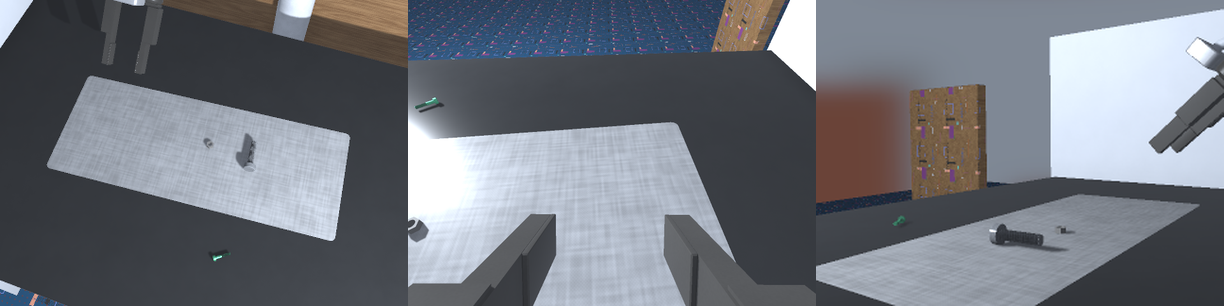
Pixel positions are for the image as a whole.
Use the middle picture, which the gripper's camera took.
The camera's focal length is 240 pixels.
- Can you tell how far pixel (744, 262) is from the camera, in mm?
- 198 mm
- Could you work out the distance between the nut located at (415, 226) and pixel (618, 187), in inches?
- 7.7 in
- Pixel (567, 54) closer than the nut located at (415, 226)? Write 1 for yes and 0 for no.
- 0
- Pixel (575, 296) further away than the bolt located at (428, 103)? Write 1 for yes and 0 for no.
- 0
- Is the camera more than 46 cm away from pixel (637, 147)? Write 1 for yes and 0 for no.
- 0
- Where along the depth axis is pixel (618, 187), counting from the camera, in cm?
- 25.1 cm
